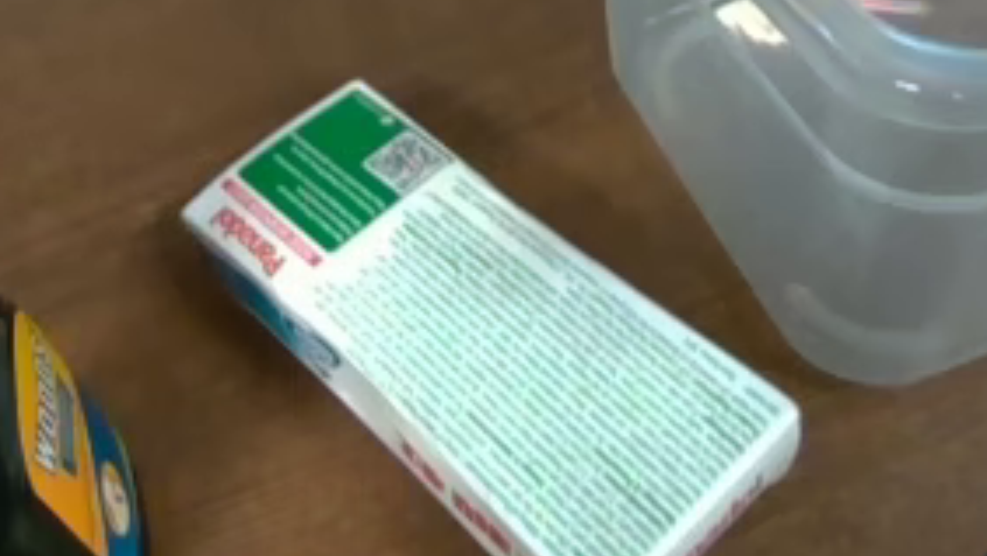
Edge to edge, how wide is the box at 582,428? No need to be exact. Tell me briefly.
Something like 51 millimeters.
